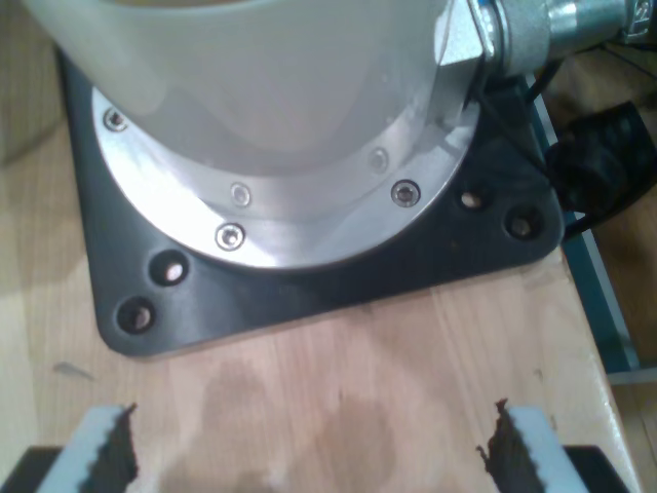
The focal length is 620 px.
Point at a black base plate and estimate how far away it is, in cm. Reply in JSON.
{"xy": [147, 317], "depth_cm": 19.6}
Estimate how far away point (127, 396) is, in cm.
19.3
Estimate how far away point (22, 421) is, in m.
0.194
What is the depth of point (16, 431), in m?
0.193
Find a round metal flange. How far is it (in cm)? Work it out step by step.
Position in the image: (270, 225)
Endpoints: (113, 176), (443, 189)
Apparent span = sqrt((443 - 113)^2 + (189 - 176)^2) = 330 px
Actual span: about 10.1 cm
Depth = focal length * actual span / apparent span = 620 * 10.1 / 330 = 19.0 cm
